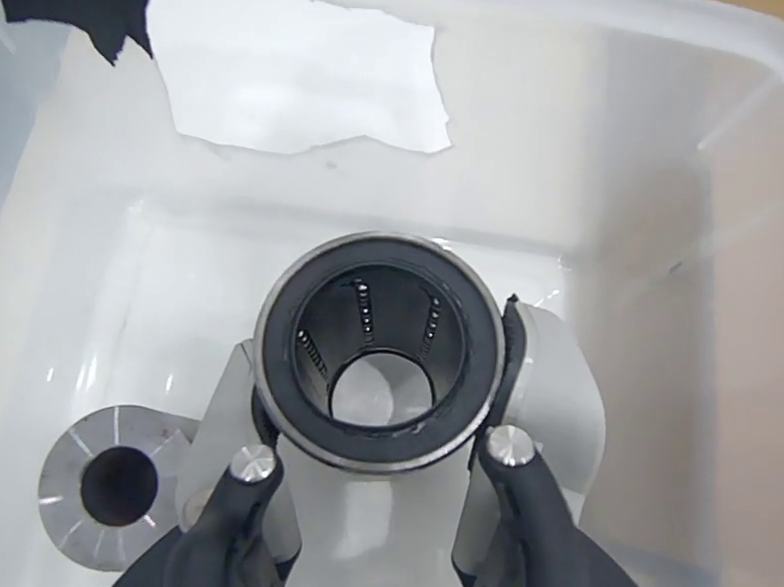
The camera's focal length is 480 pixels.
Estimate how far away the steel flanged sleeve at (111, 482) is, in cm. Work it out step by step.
True size ≈ 3.8 cm
Edge pixels: (94, 568), (127, 404)
Size in pixels = sqrt((127 - 94)^2 + (568 - 404)^2) = 167 px
Distance = focal length * true size / size in pixels = 480 * 3.8 / 167 = 10.9 cm
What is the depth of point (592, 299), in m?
0.174
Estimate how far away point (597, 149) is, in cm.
13.0
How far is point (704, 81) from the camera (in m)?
0.102
